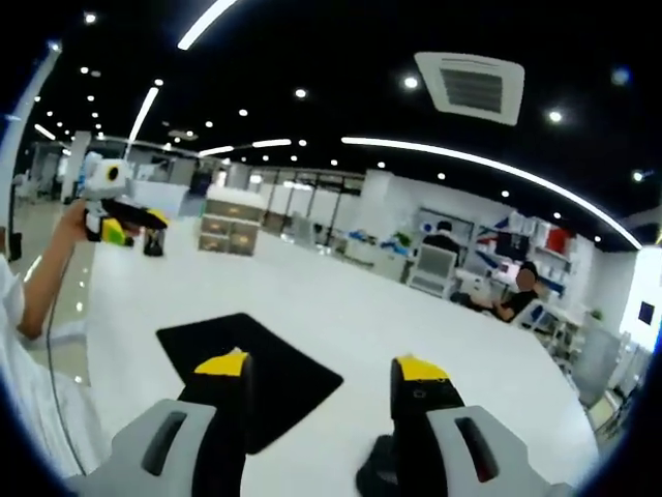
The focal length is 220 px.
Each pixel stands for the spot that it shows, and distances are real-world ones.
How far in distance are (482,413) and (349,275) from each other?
0.921 meters

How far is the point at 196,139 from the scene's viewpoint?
5.305 m

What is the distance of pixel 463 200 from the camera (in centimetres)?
426.4

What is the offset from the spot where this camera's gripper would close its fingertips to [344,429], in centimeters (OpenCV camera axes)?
(1.2, 15.8, 8.1)

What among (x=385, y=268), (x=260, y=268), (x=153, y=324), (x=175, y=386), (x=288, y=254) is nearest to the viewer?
(x=175, y=386)

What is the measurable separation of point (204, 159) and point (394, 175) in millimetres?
5550

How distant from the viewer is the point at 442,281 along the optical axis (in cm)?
209.5

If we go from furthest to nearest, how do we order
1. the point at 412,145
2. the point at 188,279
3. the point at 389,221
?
the point at 389,221
the point at 412,145
the point at 188,279

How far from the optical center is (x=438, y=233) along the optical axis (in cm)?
225.7

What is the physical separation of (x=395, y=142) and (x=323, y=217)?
10.219 feet

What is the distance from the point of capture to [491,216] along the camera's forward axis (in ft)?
12.811

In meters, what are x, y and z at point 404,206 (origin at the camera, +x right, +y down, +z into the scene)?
(1.931, -1.221, 5.032)

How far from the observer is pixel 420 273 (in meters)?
2.241

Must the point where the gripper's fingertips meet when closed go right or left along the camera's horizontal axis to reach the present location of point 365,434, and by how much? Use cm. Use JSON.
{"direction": "right", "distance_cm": 3.8}

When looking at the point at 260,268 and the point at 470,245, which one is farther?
the point at 470,245

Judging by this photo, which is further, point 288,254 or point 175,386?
point 288,254

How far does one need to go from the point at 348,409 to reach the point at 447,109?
2533 mm

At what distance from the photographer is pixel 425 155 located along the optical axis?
3.938 metres

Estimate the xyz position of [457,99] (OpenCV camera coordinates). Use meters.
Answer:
(1.242, -1.477, 1.387)

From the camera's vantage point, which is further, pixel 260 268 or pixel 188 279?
pixel 260 268

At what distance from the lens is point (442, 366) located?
1.259ft

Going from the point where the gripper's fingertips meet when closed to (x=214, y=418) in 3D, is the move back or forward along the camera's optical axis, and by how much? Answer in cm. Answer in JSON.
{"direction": "back", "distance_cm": 7.8}

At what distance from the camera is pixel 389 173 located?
16.821ft

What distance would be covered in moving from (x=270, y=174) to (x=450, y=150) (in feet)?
15.737

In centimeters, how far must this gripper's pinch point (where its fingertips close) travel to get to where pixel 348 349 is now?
30.1

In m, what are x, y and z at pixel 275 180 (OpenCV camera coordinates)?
(-1.487, -2.237, 6.094)
